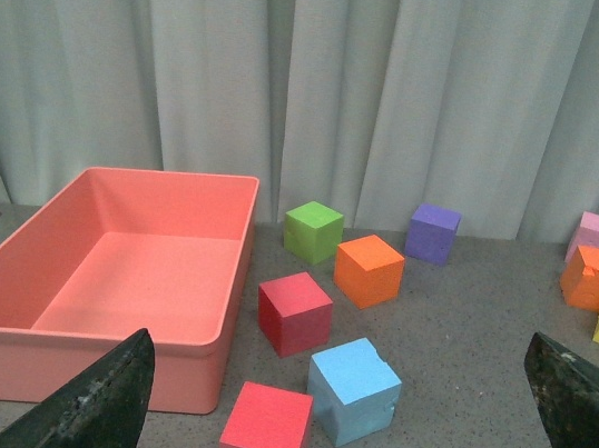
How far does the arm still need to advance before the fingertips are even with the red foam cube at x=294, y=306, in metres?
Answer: Approximately 0.292 m.
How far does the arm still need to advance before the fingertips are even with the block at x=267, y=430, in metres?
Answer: Approximately 0.146 m.
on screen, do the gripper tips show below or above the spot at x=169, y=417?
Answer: In the picture, the gripper tips are above the spot at x=169, y=417.
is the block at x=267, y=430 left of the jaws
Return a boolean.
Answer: True
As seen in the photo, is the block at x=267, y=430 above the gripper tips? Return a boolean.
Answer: False.
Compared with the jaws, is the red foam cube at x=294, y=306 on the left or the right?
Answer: From what I can see, left.
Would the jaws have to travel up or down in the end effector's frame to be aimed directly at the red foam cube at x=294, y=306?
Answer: Shift down.
